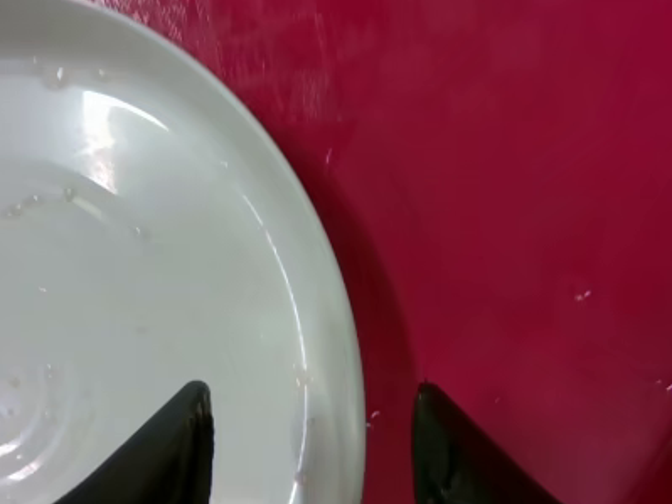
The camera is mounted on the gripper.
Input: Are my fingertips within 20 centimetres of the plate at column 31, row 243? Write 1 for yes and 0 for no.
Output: 1
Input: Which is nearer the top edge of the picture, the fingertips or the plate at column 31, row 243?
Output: the plate at column 31, row 243
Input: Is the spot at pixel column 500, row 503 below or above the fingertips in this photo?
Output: below
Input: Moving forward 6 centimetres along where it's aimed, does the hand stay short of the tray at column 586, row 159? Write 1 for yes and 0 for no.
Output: 0
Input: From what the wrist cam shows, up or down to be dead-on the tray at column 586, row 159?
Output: up
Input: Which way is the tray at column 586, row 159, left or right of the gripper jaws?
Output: right
